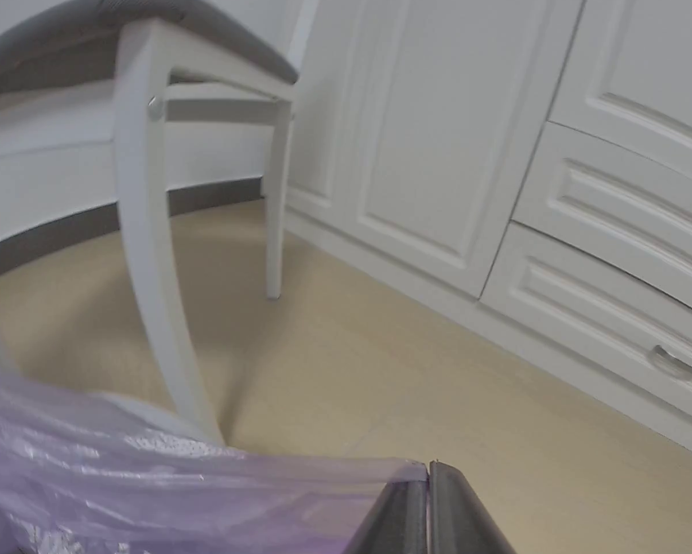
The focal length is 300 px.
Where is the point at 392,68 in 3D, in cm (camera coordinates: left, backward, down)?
(-7.5, -57.0, -44.6)

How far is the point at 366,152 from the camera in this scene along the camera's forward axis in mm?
677

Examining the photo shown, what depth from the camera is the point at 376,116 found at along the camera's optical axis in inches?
24.79

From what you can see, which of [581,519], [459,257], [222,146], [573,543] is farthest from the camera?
[222,146]

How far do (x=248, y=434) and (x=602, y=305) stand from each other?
606 mm

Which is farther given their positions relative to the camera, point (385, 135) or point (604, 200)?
point (385, 135)

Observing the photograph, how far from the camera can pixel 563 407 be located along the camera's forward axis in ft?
1.372

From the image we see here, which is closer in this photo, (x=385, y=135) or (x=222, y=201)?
(x=385, y=135)

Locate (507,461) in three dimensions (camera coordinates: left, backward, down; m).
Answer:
(-0.224, -0.334, 0.267)

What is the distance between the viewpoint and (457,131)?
0.512 meters

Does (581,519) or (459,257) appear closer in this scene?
(581,519)

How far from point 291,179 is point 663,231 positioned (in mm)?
912

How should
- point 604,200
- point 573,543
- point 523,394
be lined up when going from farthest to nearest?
point 523,394 > point 604,200 > point 573,543

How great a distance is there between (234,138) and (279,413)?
1.035 meters

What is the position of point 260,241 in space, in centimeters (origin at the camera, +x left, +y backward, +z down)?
(25.7, -90.6, -10.7)

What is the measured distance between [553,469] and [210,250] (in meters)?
0.923

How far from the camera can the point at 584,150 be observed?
0.356 m

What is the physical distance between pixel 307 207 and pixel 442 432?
701 mm

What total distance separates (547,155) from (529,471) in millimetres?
506

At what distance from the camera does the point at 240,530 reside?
0.783 ft

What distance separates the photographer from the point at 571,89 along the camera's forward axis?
34.6cm

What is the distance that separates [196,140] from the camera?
99.8cm

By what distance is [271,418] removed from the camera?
0.398 m
